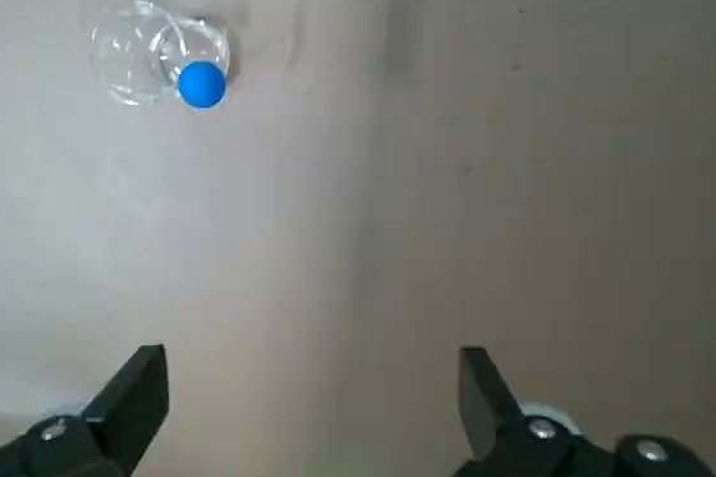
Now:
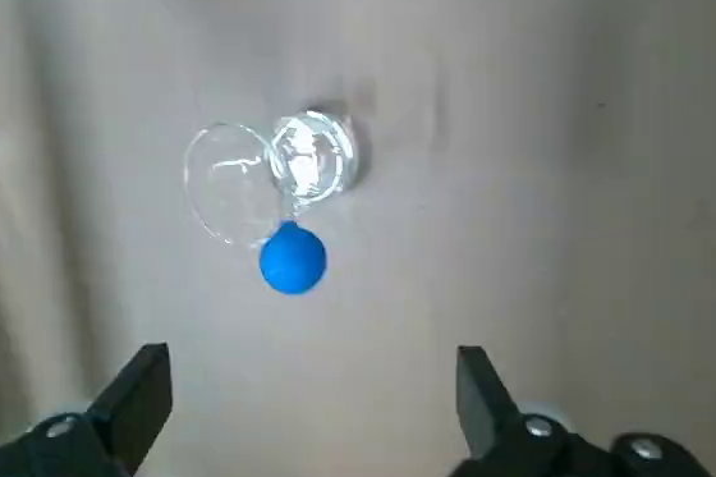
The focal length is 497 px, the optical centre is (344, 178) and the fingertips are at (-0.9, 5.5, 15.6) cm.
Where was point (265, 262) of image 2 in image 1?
[183, 84]
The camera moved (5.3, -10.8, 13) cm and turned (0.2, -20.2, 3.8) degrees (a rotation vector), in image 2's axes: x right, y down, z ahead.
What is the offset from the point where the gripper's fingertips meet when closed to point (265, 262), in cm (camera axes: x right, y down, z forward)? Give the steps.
Same point in image 1: (183, 84)
Lens distortion: small
Without the rotation = (183, 84) rotated by (-0.2, 20.2, -3.8) degrees = (358, 95)
Parallax in y = 95 − 262 = -167 px
Pixels from centre = 95 − 178 = -83 px
Depth = (focal length × move down − pixels from centre × move ahead) / parallax = (497 × (-10.8) − (-83) × 13) / (-167) = (-5367.6 − (-1079)) / (-167) = -4288.6 / (-167) = 25.7 cm
Right of the camera = (x − centre x) × depth / focal length = (265 − 344) × 25.7 / 497 = -4.1 cm
Down from the camera = (y − centre y) × depth / focal length = (262 − 178) × 25.7 / 497 = 4.3 cm
From the fingertips = (right, down, depth) − fingertips = (-4.1, 4.3, 25.7) − (-0.9, 5.5, 15.6) = (-3.2, -1.2, 10.1) cm
Between the fingers? no
